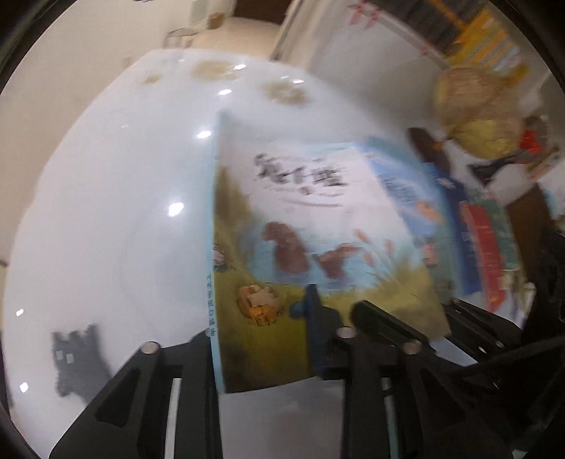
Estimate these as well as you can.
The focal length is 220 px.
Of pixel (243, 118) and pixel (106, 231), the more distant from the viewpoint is pixel (243, 118).
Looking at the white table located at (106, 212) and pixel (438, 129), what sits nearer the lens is the white table located at (106, 212).
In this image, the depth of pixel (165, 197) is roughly 169 mm.
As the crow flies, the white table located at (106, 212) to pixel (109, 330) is 100 mm.
